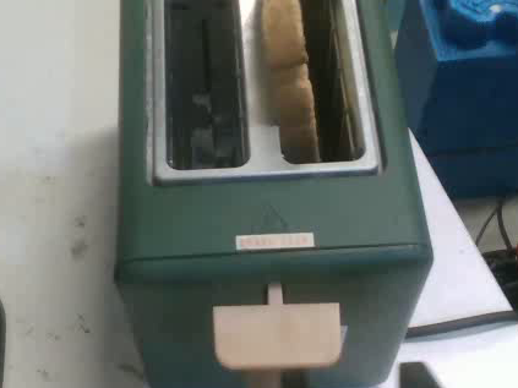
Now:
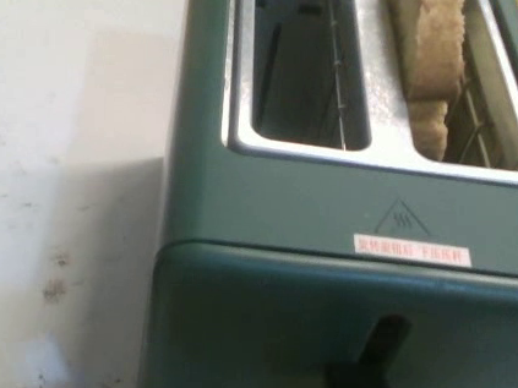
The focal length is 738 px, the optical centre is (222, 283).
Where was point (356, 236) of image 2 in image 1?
[237, 237]
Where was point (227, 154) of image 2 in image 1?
[151, 190]
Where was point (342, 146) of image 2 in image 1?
[242, 148]
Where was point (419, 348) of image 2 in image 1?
[297, 296]
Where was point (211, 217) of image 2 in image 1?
[143, 241]
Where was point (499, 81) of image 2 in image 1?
[353, 75]
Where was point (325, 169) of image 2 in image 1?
[218, 187]
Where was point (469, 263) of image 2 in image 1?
[313, 243]
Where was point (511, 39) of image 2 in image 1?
[365, 32]
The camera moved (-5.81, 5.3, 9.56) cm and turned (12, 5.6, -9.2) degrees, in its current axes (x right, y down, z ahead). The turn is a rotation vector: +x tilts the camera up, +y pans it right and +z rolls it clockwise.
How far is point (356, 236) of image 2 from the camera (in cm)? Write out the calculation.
In image 1: (237, 237)
Lens distortion: small
Corrected for the turn = (237, 237) rotated by (-12, -5.6, 9.2) degrees = (159, 389)
Disparity in x = 159 - 356 = -197 px
Pixels from centre = 159 - 222 = -63 px
Depth = (focal length * move right - pixels from centre * move ahead) / disparity = (738 * (-5.81) - (-63) * 9.56) / (-197) = (-4287.78 - (-602.28)) / (-197) = -3685.5 / (-197) = 18.7 cm
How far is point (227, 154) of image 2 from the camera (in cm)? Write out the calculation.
In image 1: (151, 190)
Lens distortion: small
Corrected for the turn = (151, 190) rotated by (-12, -5.6, 9.2) degrees = (82, 328)
Disparity in y = 328 - 154 = 174 px
Pixels from centre = 328 - 283 = 45 px
Depth = (focal length * move down - pixels from centre * move ahead) / disparity = (738 * 5.3 - 45 * 9.56) / 174 = (3911.4 - 430.2) / 174 = 3481.2 / 174 = 20.0 cm
